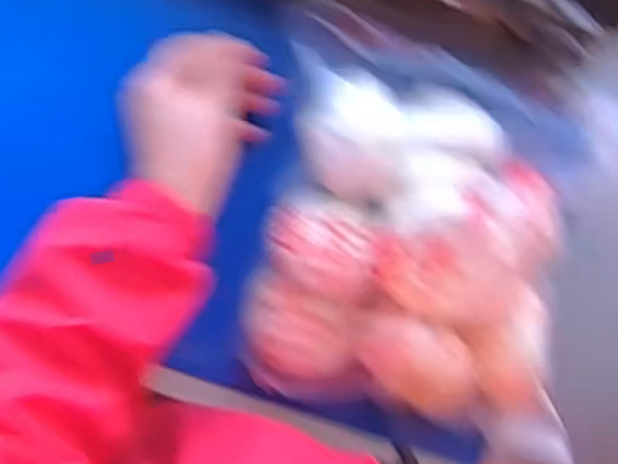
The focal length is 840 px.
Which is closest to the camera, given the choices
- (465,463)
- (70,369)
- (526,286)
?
(70,369)

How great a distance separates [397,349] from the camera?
528 mm

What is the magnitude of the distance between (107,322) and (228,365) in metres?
0.118

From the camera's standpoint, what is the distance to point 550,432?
1.800ft

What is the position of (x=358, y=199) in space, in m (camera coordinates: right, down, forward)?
(0.033, -0.022, 0.564)

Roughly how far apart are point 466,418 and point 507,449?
0.037 meters

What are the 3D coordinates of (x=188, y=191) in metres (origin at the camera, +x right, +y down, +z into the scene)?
(-0.076, -0.026, 0.532)

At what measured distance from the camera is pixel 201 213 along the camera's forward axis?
52.0 centimetres

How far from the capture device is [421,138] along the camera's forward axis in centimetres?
54.0

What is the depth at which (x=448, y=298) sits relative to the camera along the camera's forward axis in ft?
1.705

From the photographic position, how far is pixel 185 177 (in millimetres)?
532

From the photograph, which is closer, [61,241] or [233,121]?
[61,241]

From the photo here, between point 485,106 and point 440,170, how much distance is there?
0.223 ft

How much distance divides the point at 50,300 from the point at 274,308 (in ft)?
0.490

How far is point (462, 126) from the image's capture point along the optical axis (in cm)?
54.7

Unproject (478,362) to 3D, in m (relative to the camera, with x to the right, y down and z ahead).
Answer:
(0.108, 0.084, 0.535)

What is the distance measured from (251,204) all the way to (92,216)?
11.4cm

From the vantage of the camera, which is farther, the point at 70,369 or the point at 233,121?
the point at 233,121

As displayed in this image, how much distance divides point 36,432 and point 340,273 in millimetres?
199

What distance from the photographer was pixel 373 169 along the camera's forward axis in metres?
0.531

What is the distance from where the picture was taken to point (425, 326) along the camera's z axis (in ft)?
1.700

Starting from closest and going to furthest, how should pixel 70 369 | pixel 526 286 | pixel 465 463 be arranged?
pixel 70 369
pixel 526 286
pixel 465 463

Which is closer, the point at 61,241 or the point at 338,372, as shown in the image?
the point at 61,241
